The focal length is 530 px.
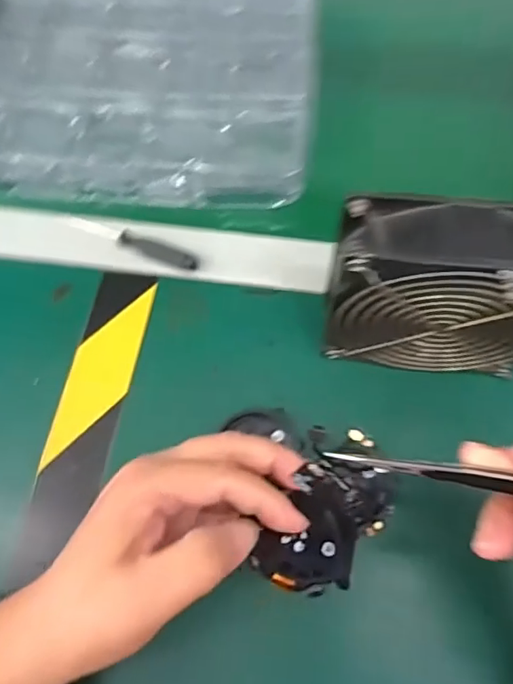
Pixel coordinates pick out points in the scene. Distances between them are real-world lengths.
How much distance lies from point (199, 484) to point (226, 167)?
10.10 inches

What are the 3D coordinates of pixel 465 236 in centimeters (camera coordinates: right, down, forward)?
(9.7, -4.9, 23.8)

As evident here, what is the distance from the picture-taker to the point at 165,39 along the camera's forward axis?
45.7 cm

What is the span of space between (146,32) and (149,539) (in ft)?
1.448

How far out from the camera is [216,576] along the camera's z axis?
0.649ft

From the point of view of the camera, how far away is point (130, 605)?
19.7 centimetres

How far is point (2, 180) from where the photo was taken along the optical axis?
0.403 m

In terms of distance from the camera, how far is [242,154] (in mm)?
398

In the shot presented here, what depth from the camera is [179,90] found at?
427mm

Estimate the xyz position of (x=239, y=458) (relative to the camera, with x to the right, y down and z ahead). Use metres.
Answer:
(-0.008, 0.053, 0.248)

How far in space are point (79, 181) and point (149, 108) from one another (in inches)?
3.42

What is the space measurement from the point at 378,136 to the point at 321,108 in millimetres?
79

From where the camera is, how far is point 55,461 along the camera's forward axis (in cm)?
32.1

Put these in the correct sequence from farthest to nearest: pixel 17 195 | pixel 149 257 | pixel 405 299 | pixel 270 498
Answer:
pixel 17 195 > pixel 149 257 > pixel 405 299 > pixel 270 498

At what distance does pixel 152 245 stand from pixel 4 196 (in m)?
0.145

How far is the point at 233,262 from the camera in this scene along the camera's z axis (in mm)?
364

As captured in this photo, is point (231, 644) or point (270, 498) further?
point (231, 644)

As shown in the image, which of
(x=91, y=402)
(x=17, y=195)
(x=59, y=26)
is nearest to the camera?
(x=91, y=402)

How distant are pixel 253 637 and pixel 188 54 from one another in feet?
1.522

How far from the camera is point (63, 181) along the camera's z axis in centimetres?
39.4

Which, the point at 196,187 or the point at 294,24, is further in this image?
the point at 294,24

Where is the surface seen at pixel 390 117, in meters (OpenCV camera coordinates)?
(0.163, -0.274, 0.622)

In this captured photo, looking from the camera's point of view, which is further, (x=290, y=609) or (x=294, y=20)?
(x=294, y=20)
